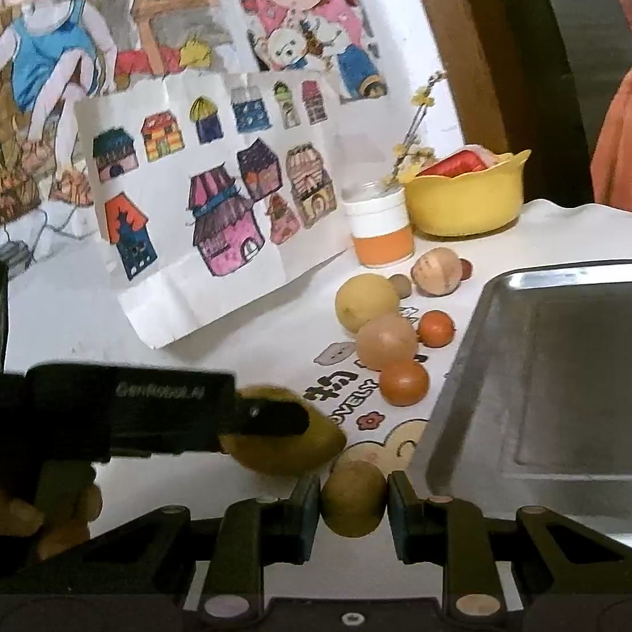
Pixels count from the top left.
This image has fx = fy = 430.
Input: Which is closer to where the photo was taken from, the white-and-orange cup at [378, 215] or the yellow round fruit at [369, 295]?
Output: yellow round fruit
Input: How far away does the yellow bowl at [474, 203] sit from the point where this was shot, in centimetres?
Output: 50.7
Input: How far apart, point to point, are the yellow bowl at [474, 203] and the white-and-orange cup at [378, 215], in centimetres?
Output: 12.7
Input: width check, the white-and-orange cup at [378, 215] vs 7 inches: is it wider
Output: no
